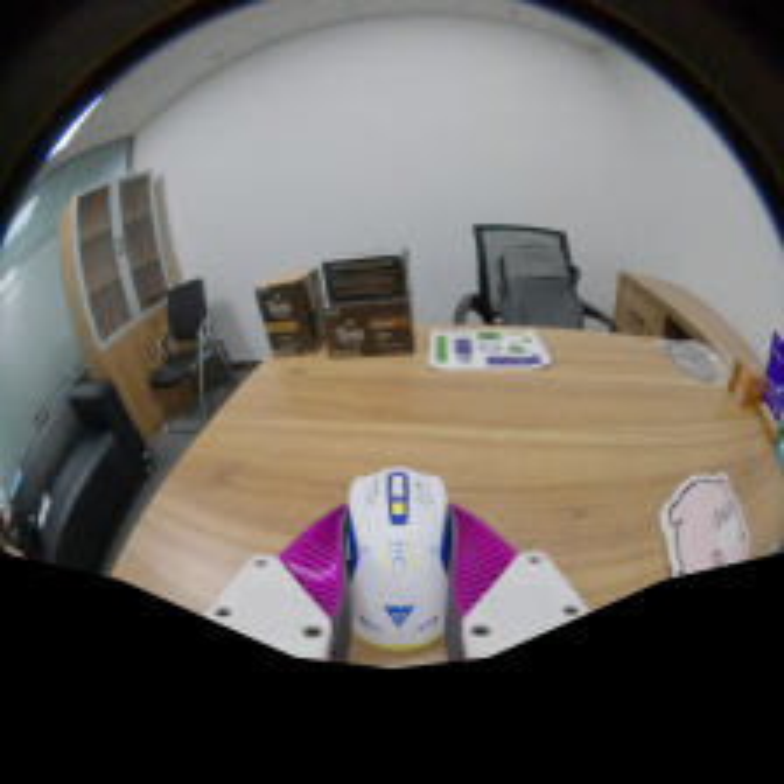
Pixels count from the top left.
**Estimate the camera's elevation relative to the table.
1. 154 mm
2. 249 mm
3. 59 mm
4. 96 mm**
2

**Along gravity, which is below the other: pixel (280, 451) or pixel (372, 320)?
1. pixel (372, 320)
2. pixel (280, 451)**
2

